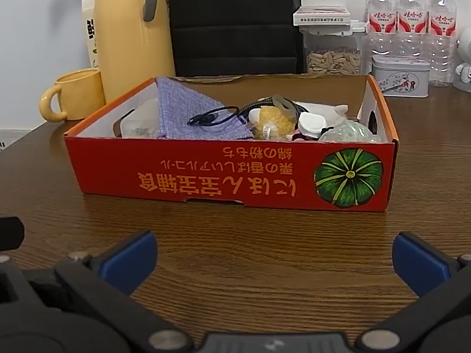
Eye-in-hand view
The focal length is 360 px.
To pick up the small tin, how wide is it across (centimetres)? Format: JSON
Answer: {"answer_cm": 7.0}
